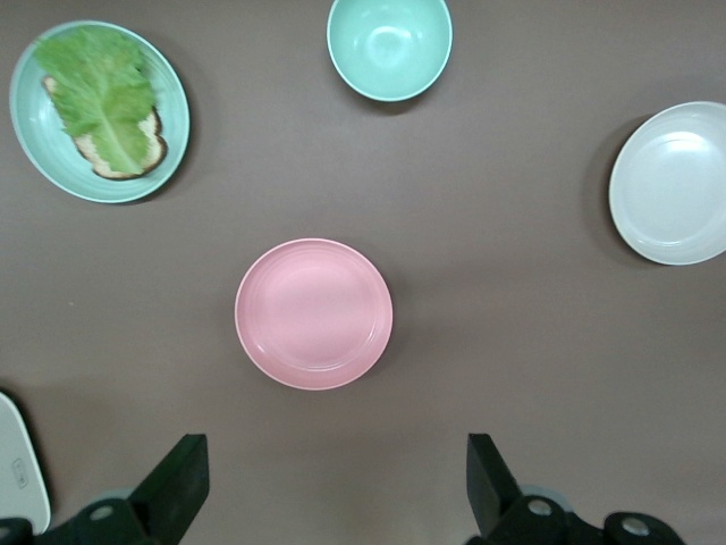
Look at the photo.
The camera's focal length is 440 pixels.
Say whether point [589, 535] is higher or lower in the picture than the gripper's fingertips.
Point [589, 535] is lower in the picture.

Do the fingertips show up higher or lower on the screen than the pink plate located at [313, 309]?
In the shot, the fingertips appear lower than the pink plate located at [313, 309].

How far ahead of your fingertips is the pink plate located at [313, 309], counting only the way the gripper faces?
The pink plate is 41.0 cm ahead.

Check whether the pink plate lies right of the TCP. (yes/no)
no

